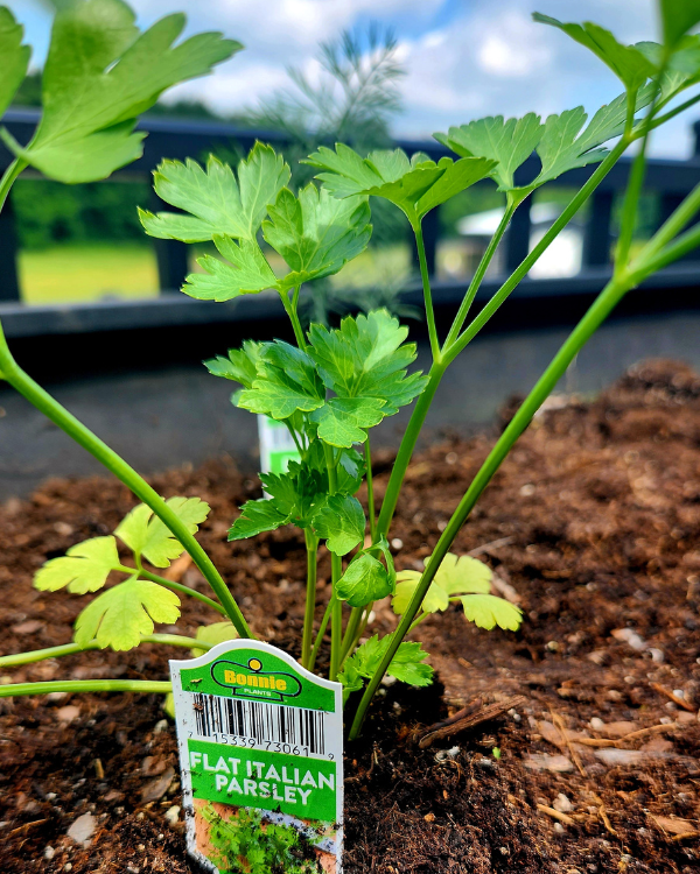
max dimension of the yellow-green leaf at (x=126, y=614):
0.036 m
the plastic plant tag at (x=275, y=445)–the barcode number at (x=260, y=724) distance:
0.222 m
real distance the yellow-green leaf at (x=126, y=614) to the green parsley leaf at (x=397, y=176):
0.165 m
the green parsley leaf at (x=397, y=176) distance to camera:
0.246 m
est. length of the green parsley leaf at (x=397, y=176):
0.053 m
